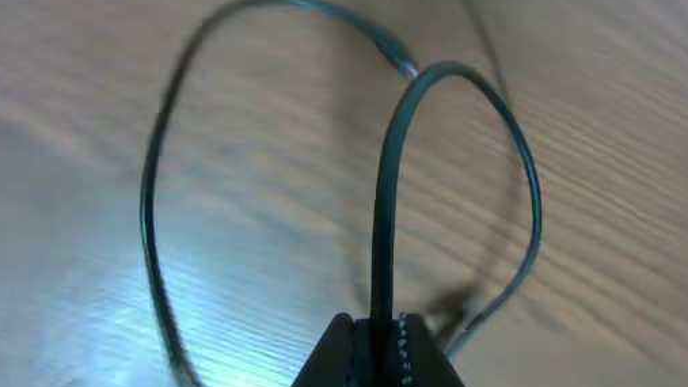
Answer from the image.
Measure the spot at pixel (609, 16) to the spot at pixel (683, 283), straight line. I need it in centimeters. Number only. 17.9
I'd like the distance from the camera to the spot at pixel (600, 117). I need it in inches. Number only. 10.0
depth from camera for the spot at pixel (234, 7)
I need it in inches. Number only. 8.8
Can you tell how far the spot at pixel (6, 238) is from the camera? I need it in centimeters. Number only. 22.4
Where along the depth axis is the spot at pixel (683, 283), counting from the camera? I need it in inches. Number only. 10.7
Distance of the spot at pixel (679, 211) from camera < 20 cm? nope
